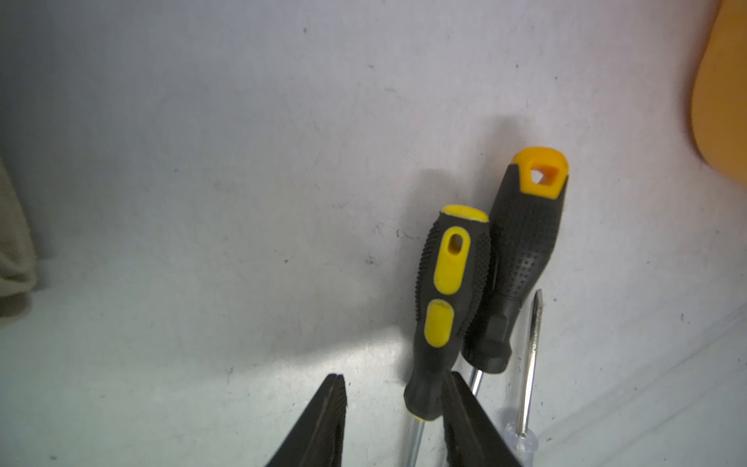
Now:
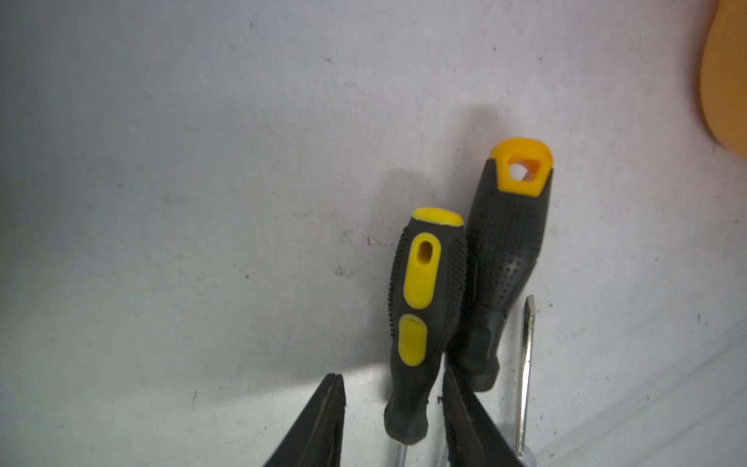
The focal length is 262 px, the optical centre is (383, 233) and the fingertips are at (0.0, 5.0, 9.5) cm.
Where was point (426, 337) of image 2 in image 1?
[452, 320]
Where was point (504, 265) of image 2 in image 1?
[523, 259]
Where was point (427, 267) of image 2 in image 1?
[457, 257]
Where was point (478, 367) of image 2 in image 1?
[493, 350]
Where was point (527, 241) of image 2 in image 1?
[544, 238]
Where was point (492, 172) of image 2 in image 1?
[515, 176]
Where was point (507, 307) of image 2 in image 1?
[523, 297]
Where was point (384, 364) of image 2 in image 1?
[406, 348]
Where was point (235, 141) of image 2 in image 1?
[283, 135]
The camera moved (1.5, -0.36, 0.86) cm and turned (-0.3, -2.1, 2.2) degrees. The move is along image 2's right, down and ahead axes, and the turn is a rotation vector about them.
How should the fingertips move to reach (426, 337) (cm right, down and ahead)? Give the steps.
Same point in image 1: (452, 320)
Lens distortion: small
Without the rotation = (452, 320) rotated by (0.3, 2.1, -2.2) degrees = (466, 316)
Parallax in x = 466 - 426 = 40 px
Pixels from centre = 466 - 383 = 83 px
Depth = (focal length · move right - pixels from centre · move ahead) / parallax = (262 · 1.5 - 83 · 0.86) / 40 = (393 - 71.38) / 40 = 321.62 / 40 = 8.0 cm
Right of the camera ≈ 1.3 cm
Down from the camera ≈ 3.0 cm
From the fingertips = (right, down, depth) - fingertips = (1.3, 3.0, 8.0) - (0.0, 5.0, 9.5) = (1.3, -2.0, -1.5) cm
Is that point where the fingertips would close? no
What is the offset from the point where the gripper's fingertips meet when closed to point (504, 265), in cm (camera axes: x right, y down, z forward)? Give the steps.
Same point in image 1: (523, 259)
Lens distortion: small
Without the rotation = (523, 259) rotated by (0.3, 2.1, -2.2) degrees = (536, 252)
Parallax in x = 536 - 504 = 32 px
Pixels from centre = 536 - 383 = 153 px
Depth = (focal length · move right - pixels from centre · move ahead) / parallax = (262 · 1.5 - 153 · 0.86) / 32 = (393 - 131.58) / 32 = 261.42 / 32 = 8.2 cm
Right of the camera = (x - centre x) · depth / focal length = (504 - 383) · 8.2 / 262 = 3.8 cm
Down from the camera = (y - centre y) · depth / focal length = (265 - 233) · 8.2 / 262 = 1.0 cm
From the fingertips = (right, down, depth) - fingertips = (3.8, 1.0, 8.2) - (0.0, 5.0, 9.5) = (3.8, -4.0, -1.3) cm
Is that point where the fingertips would close? no
